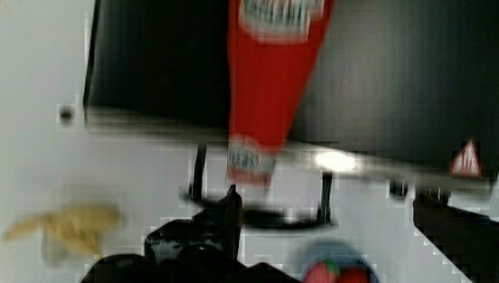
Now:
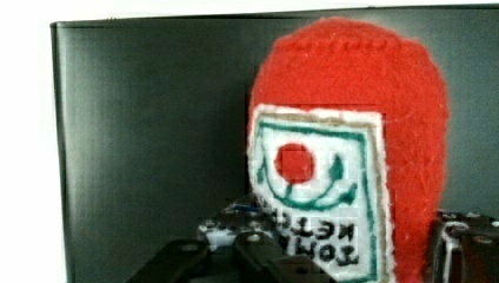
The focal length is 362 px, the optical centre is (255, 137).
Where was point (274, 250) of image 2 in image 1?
on the gripper
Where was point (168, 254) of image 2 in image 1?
on the gripper
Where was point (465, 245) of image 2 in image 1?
on the gripper
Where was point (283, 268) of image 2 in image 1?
on the gripper
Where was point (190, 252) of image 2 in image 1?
on the gripper
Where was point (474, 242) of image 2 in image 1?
on the gripper
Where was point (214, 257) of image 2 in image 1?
on the gripper
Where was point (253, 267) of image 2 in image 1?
on the gripper
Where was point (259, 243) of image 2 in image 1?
on the gripper
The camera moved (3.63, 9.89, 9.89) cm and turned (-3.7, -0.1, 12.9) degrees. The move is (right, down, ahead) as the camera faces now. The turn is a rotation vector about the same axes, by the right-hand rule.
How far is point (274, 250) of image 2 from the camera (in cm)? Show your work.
Same point in image 1: it moves with the camera, so can't triangulate
Depth: about 10.3 cm
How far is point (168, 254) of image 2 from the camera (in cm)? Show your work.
Same point in image 1: it moves with the camera, so can't triangulate
Depth: about 9.9 cm
